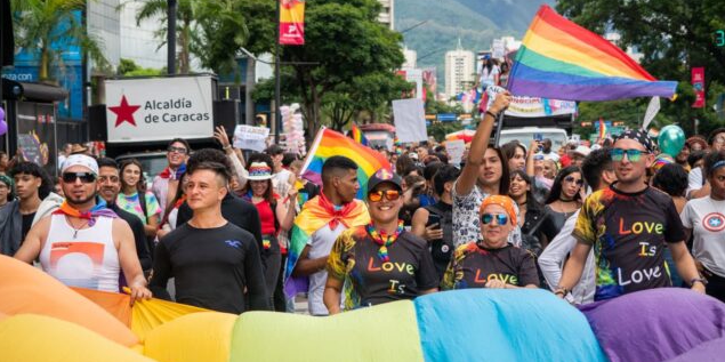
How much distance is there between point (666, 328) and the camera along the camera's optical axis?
4.22m

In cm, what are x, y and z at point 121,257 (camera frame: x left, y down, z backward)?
(138, 44, -678)

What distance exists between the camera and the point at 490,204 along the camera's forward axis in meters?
6.43

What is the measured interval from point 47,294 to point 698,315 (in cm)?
254

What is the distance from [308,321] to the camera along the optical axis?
4.40 meters

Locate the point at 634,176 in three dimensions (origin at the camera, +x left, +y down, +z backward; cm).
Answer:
(-143, -2, -622)

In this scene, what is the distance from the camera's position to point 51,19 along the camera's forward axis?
36.0 metres

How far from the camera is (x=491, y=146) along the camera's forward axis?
7727mm

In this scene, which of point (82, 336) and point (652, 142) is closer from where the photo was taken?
point (82, 336)

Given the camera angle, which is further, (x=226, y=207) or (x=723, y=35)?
(x=723, y=35)

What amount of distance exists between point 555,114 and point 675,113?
15335 mm

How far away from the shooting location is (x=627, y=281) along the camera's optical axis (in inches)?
243

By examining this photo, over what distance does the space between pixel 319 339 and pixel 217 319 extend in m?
0.56

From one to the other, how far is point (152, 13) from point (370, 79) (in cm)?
1975

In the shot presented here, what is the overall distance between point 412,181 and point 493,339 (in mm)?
8316

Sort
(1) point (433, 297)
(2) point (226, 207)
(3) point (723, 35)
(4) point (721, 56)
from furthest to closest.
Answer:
(4) point (721, 56) > (3) point (723, 35) > (2) point (226, 207) > (1) point (433, 297)

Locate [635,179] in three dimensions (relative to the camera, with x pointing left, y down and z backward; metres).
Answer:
(-1.44, -0.01, -6.23)

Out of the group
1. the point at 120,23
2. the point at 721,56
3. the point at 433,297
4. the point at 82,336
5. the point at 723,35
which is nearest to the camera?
the point at 82,336

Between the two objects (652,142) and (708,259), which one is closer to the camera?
(652,142)

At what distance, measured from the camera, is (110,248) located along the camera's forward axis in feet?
22.2

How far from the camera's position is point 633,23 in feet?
150

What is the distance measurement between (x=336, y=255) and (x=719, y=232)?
11.0 ft

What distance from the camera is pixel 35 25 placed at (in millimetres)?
36346
